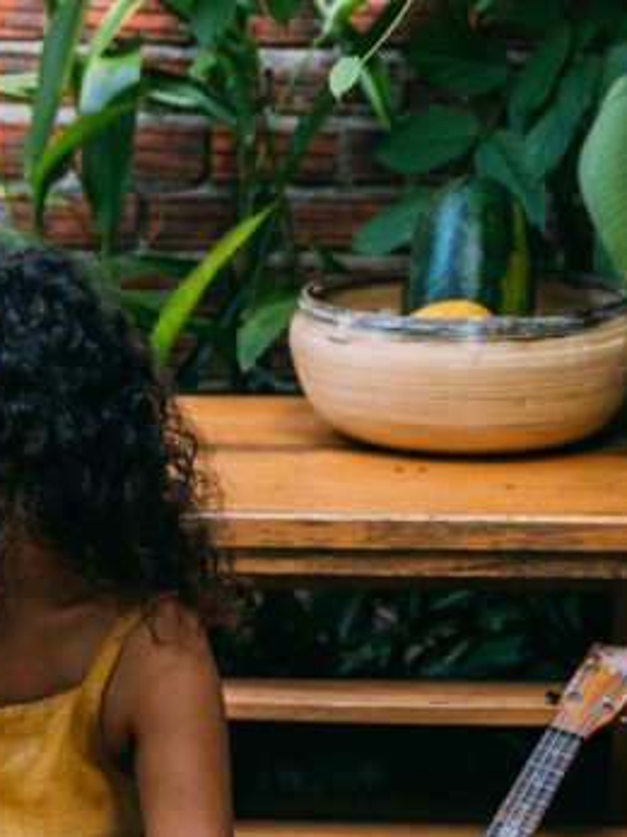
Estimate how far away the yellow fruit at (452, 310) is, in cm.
218.2
